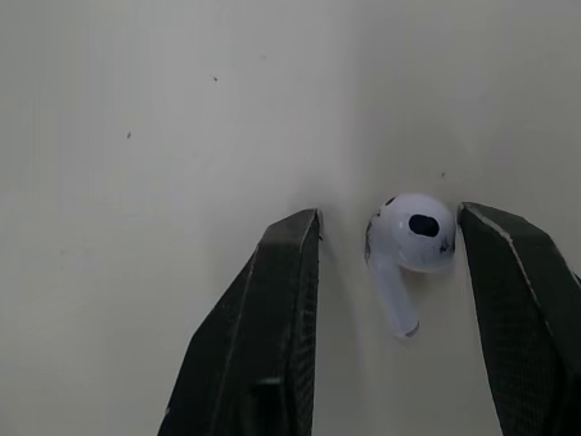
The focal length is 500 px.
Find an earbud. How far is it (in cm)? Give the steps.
Position in the image: (413, 232)
Edge pixels: (380, 300), (432, 198)
Size in pixels = sqrt((432 - 380)^2 + (300 - 198)^2) = 114 px
True size ≈ 2.3 cm
Distance = focal length * true size / size in pixels = 500 * 2.3 / 114 = 10.1 cm
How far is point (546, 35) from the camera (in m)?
0.098
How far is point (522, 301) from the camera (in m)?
0.069
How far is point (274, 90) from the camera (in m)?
0.100
